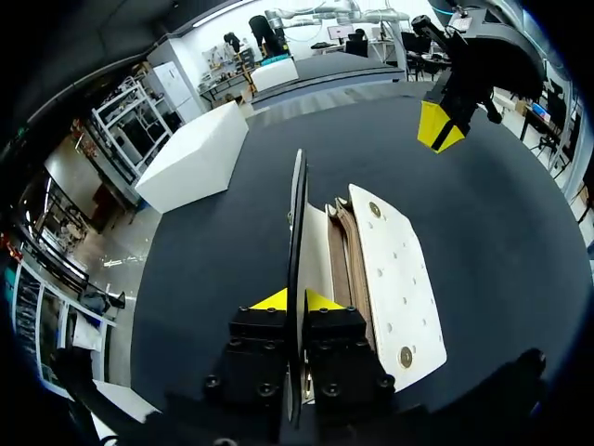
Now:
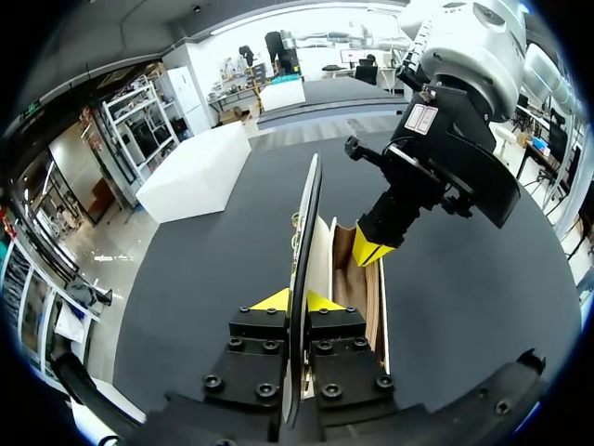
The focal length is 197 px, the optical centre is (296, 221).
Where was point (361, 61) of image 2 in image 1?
[350, 36]
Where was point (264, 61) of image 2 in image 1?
[251, 46]
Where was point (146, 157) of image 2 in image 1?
[143, 155]
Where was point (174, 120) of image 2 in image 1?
[166, 115]
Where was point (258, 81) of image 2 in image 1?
[247, 66]
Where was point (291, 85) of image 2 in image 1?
[282, 64]
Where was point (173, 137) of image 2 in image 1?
[167, 132]
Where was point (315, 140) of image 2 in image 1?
[313, 112]
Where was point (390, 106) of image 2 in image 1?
[385, 75]
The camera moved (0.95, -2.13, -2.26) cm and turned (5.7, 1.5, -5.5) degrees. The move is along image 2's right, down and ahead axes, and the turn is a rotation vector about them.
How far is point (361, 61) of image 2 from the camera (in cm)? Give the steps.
Same point in image 1: (350, 36)
Lens distortion: too large to triangulate
Depth by eye ≈ 270.1 cm
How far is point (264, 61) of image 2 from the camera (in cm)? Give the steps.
Same point in image 1: (251, 46)
Lens distortion: too large to triangulate
Depth by eye ≈ 368.2 cm
